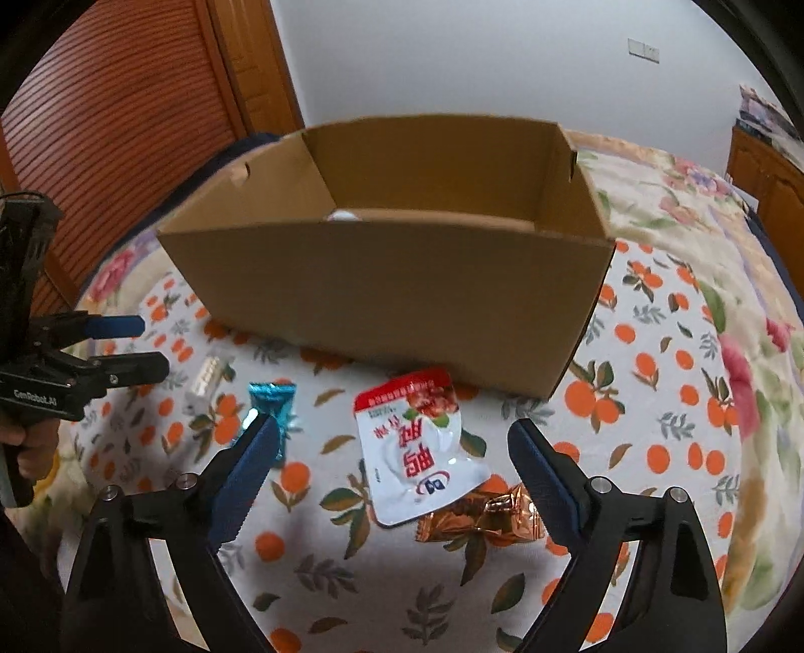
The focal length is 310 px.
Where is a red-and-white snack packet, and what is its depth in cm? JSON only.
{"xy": [408, 420], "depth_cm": 18.6}
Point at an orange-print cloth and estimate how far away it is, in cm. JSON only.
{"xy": [643, 411], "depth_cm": 16.2}
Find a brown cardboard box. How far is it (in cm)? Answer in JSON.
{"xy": [473, 261], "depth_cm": 12.1}
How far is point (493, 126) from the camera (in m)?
0.254
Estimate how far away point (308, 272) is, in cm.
16.2
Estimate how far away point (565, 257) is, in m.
0.102
